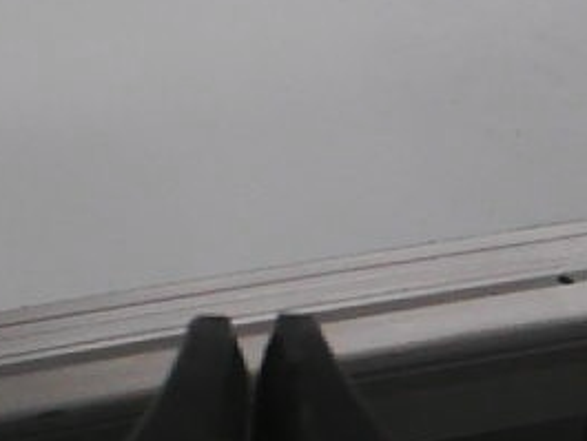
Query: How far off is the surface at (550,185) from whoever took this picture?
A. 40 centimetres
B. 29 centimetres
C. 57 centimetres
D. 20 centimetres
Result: D.
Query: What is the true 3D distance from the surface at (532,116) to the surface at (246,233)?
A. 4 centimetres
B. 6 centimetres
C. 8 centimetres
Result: B.
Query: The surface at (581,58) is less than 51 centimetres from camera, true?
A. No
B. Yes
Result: B.
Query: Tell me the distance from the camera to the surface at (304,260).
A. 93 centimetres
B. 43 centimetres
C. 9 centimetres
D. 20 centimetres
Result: D.
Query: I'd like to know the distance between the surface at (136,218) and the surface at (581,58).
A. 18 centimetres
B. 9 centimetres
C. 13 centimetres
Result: B.
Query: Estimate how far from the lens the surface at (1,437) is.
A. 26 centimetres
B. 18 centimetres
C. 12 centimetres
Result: B.
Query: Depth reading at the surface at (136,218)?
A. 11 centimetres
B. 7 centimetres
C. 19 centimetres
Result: C.
